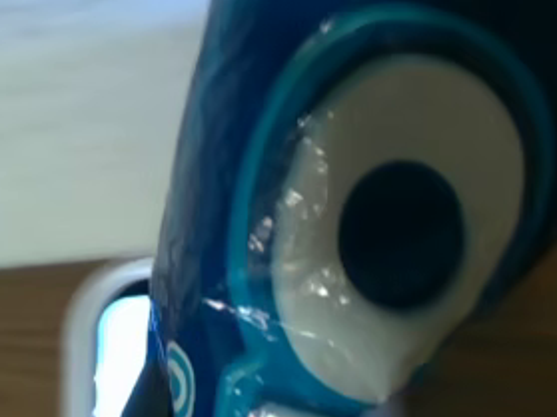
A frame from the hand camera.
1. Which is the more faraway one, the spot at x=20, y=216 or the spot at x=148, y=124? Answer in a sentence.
The farther one is the spot at x=20, y=216.
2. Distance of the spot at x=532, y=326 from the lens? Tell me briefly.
Depth: 25.7 centimeters.
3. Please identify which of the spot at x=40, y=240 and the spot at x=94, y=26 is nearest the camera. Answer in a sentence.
It looks like the spot at x=94, y=26 is nearer.
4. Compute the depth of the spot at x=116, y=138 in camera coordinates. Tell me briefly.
24.3 centimeters or so.
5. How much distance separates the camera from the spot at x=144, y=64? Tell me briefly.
Maybe 21.4 centimeters.
